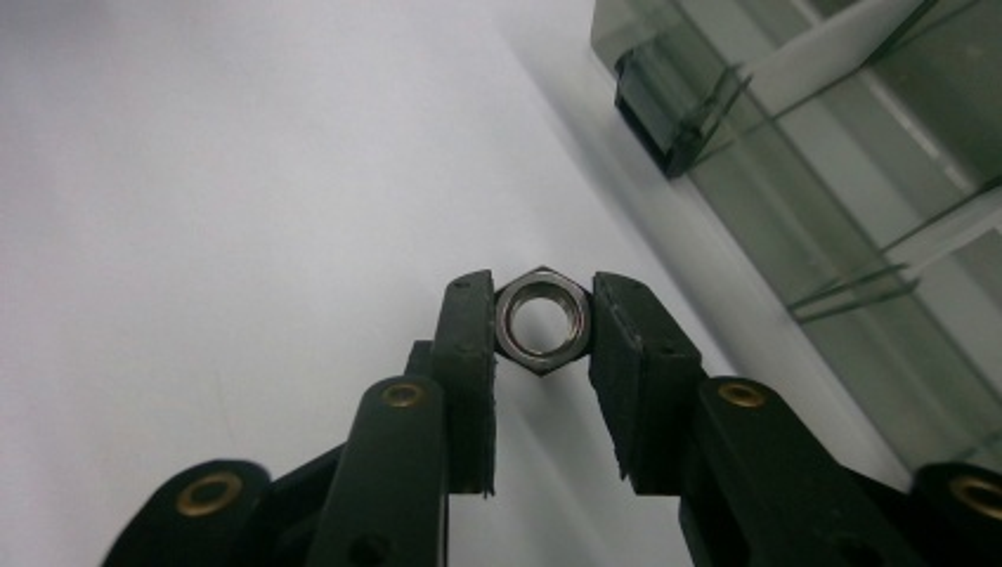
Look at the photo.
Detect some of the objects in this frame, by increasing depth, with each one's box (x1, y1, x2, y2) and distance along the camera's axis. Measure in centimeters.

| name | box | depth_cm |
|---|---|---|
| black plastic part | [692, 378, 926, 567] | 6.0 |
| black plastic part | [305, 378, 447, 567] | 6.0 |
| black plastic part | [104, 461, 269, 567] | 6.2 |
| black plastic part | [910, 463, 1002, 567] | 6.8 |
| black plastic part | [588, 272, 707, 494] | 8.6 |
| black plastic part | [430, 272, 496, 494] | 8.9 |
| black plastic part | [614, 52, 707, 180] | 12.2 |

